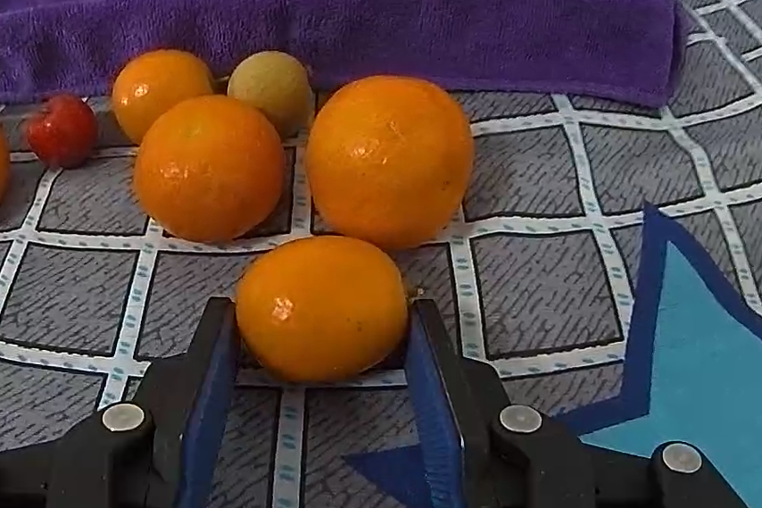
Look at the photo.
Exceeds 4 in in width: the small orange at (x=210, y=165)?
Nope.
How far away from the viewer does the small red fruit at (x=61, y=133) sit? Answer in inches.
6 in.
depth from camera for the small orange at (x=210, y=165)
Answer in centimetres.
13 cm.
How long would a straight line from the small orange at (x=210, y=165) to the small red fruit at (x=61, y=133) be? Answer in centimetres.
6 cm.
